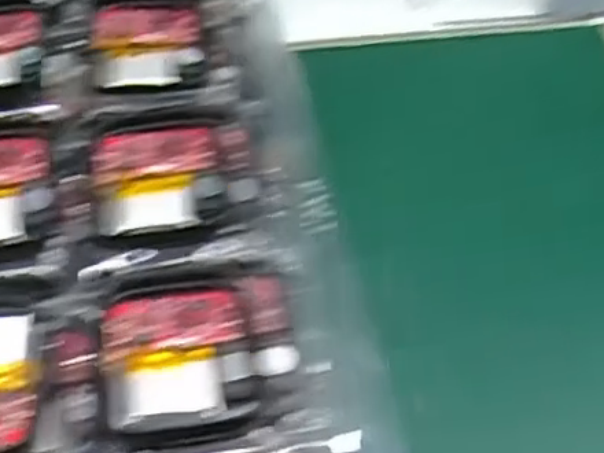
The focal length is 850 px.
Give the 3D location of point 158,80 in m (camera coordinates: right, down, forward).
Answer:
(-0.043, -0.044, 0.253)

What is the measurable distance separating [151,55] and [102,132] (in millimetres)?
35

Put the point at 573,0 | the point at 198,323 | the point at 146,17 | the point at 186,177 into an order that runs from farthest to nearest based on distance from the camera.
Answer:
the point at 573,0 → the point at 146,17 → the point at 186,177 → the point at 198,323

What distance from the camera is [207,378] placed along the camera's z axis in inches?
7.63

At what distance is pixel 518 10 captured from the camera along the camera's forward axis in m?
0.371

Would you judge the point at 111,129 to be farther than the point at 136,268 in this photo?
Yes

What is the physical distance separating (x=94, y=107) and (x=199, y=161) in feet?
0.121

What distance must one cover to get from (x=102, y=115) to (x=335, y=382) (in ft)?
0.331

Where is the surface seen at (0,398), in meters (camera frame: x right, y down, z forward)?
(-0.068, 0.039, 0.184)

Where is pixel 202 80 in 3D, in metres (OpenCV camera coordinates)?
(-0.030, -0.044, 0.256)

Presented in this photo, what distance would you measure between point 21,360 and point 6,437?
2.3cm

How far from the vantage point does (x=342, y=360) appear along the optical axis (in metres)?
0.213

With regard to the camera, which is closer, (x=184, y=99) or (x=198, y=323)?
(x=198, y=323)

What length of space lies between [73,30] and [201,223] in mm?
85

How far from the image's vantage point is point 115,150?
0.766 ft

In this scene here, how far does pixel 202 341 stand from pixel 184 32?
4.33 inches

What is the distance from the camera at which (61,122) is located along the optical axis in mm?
237

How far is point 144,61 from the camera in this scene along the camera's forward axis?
257 millimetres

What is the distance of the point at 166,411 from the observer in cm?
18.9

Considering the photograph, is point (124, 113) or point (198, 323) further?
point (124, 113)

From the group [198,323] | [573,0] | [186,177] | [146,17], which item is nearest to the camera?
[198,323]

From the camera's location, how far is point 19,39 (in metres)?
0.257

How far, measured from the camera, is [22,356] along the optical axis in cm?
19.5
